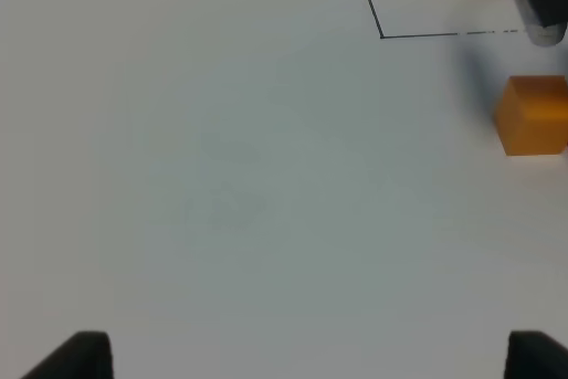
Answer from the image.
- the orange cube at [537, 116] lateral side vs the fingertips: right
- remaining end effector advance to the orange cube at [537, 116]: 0.335 meters
